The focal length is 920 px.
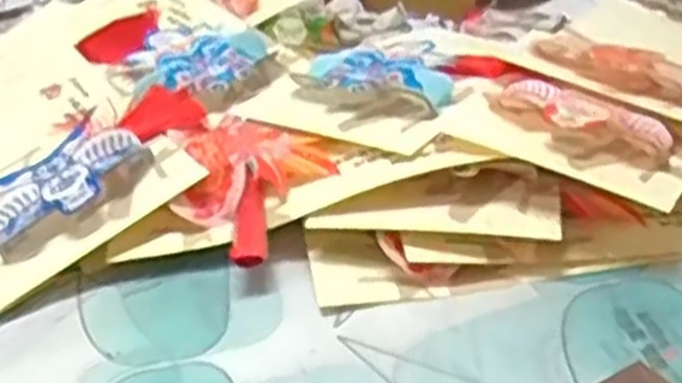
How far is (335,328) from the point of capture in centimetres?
59.1

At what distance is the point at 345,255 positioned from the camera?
25.46 inches

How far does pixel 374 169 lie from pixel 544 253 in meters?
0.134

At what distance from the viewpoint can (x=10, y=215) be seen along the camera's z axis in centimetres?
70.3

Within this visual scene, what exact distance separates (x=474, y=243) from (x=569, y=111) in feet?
0.403

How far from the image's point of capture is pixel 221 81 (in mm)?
796

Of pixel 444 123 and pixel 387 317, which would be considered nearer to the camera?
pixel 387 317

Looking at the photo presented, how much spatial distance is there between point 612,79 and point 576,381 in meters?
0.305

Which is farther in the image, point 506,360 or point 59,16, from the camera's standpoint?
point 59,16

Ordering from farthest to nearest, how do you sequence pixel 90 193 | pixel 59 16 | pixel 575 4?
1. pixel 575 4
2. pixel 59 16
3. pixel 90 193

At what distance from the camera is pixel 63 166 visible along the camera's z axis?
0.720 m

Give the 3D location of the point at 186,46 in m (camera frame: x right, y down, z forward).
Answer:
(-0.143, -0.135, 0.852)

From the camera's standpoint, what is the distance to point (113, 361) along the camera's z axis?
58.7cm

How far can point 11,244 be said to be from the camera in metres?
0.697

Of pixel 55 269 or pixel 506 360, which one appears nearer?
pixel 506 360

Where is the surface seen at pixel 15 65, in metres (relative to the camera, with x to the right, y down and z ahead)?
(-0.318, -0.123, 0.894)

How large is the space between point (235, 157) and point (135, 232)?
3.70 inches

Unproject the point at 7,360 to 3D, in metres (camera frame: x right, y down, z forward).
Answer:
(-0.216, 0.110, 0.595)

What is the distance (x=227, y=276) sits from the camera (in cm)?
64.8

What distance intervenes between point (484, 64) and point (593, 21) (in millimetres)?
343

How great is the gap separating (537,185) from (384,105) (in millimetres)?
137

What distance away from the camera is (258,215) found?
0.655 meters

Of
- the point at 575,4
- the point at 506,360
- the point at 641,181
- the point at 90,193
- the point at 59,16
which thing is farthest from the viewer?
the point at 575,4
